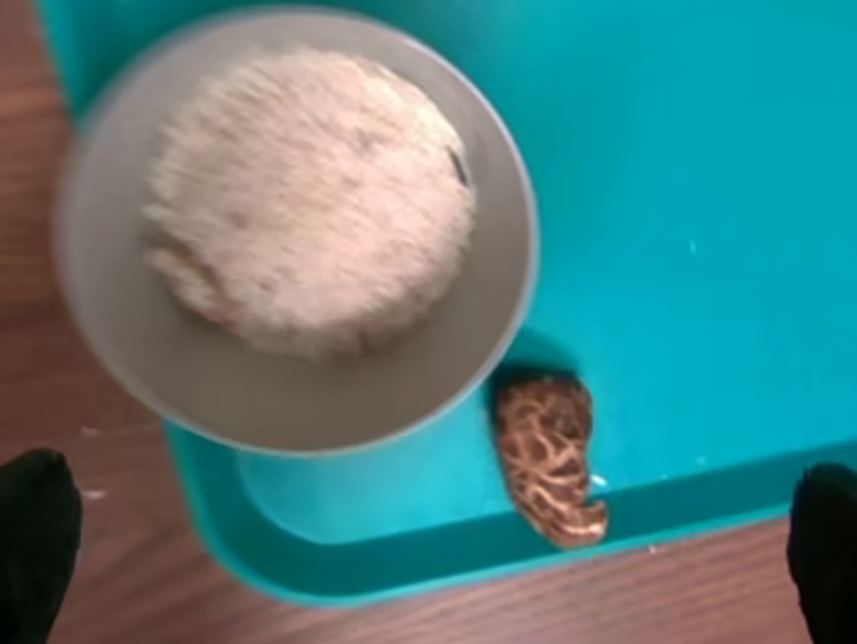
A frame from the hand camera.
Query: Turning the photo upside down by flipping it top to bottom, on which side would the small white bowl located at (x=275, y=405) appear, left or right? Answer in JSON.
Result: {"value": "left"}
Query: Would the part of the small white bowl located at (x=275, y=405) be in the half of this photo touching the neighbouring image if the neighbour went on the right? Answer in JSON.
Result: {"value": "no"}
